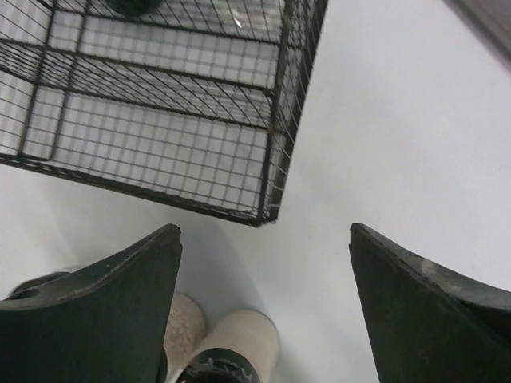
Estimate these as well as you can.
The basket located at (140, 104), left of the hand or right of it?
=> left
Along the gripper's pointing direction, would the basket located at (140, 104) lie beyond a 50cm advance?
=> no
